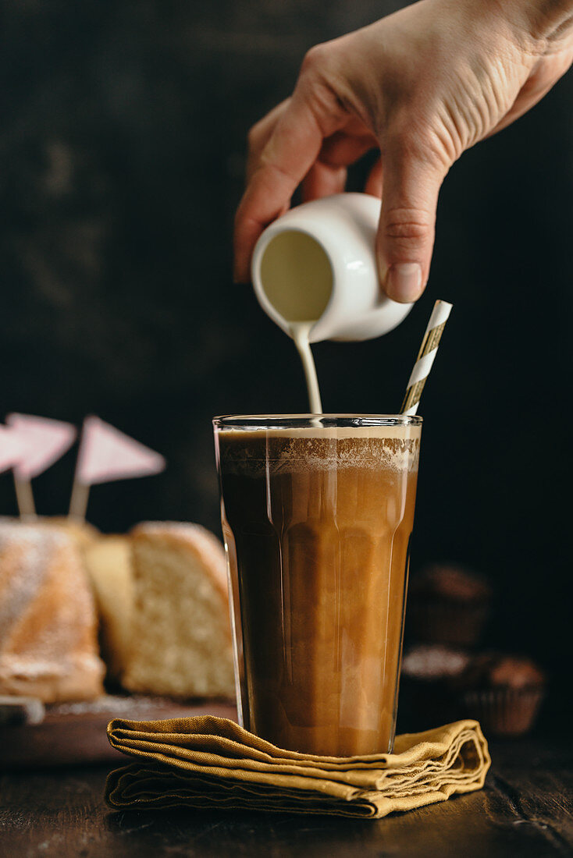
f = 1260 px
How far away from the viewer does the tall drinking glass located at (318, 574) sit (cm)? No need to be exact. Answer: It's 53 centimetres away.
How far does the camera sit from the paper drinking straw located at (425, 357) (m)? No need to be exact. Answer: Maybe 0.55 metres.
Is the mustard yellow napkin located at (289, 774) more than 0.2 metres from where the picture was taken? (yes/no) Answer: Yes.
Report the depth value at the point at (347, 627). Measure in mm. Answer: It's 525 millimetres away.
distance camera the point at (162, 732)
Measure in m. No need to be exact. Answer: 0.52 metres, roughly.
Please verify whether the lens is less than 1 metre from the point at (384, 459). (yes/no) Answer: Yes.
